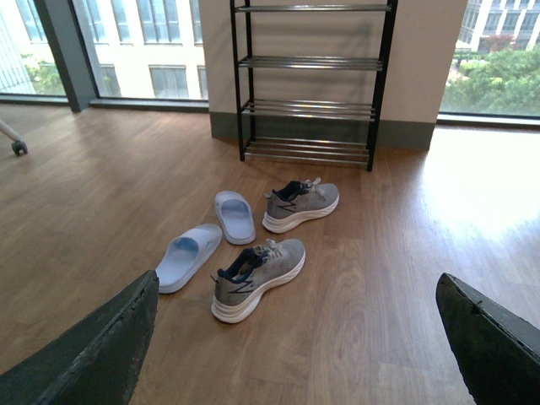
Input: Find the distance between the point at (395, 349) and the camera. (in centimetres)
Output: Looks like 62.7cm.
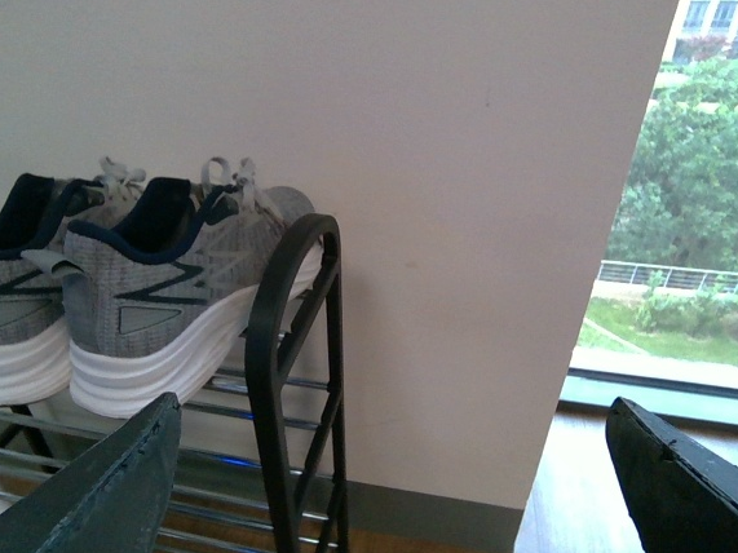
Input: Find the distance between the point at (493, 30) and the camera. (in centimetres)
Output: Looks like 39.9cm.
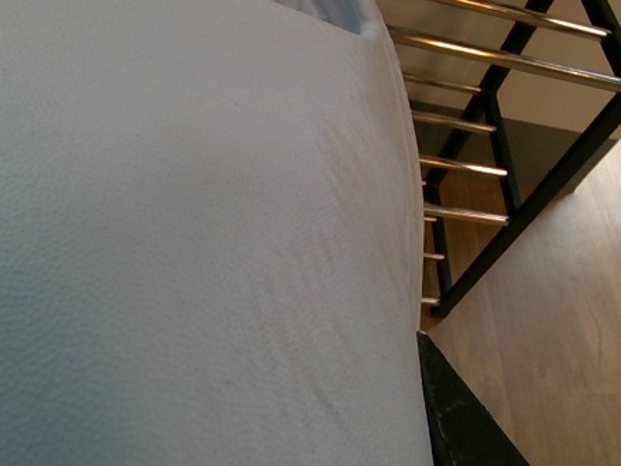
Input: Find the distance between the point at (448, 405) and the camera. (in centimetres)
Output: Looks like 7.5cm.
